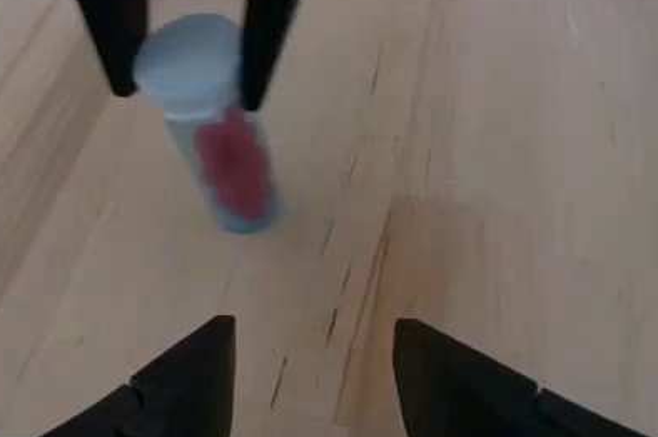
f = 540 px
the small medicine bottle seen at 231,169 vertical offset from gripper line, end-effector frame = up 2.8 centimeters
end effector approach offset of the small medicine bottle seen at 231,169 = 4.5 centimeters
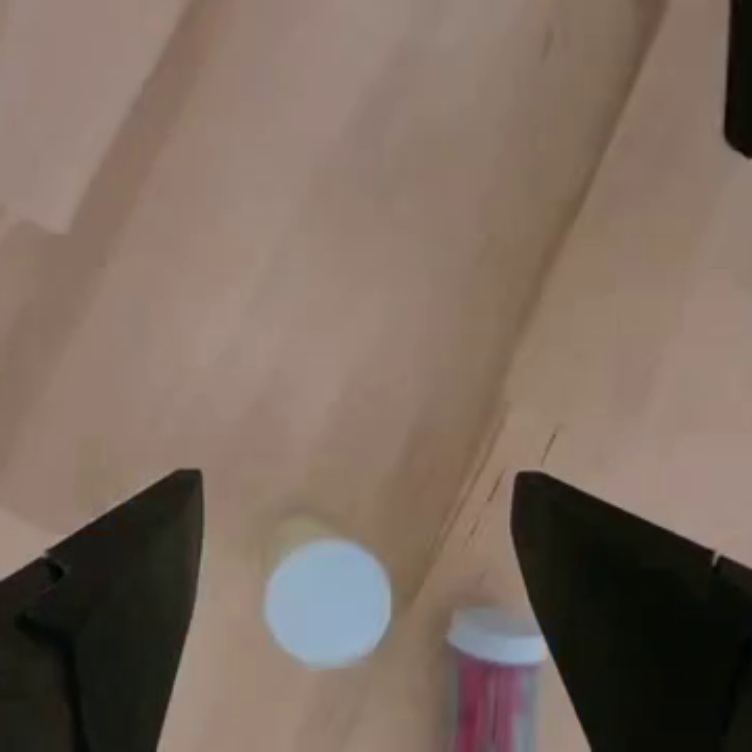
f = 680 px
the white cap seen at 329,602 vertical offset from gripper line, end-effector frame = down 3.3 centimeters
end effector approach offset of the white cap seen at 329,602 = 1.3 centimeters
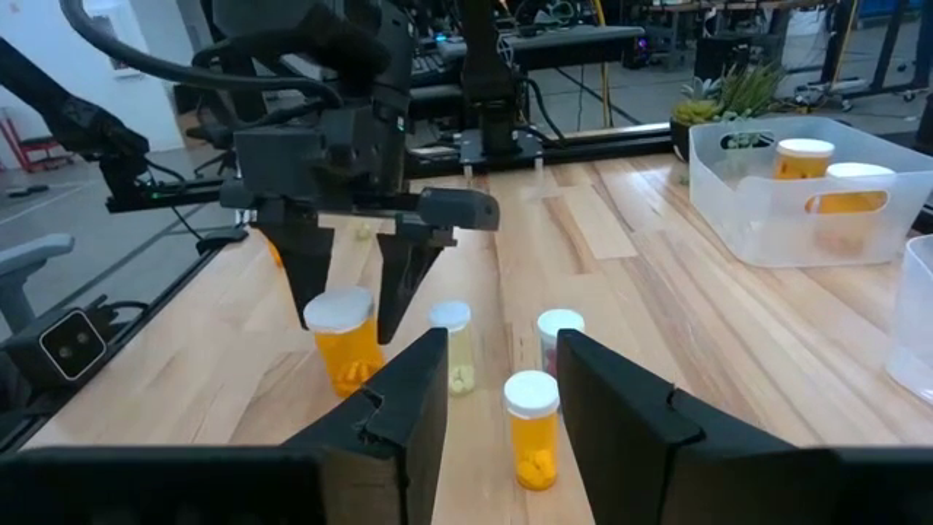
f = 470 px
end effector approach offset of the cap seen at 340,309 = 17.8 centimeters
